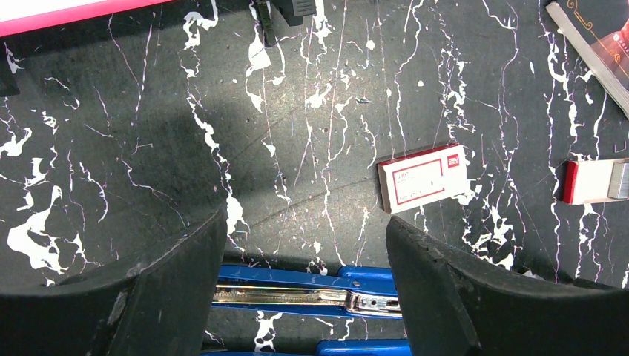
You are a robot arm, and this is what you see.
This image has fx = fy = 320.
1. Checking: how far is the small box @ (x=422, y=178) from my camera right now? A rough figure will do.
Roughly 24 centimeters.
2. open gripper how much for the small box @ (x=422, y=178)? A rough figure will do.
Around 4 centimeters, I'd say.
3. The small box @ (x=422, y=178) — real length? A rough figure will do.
My estimate is 7 centimeters.
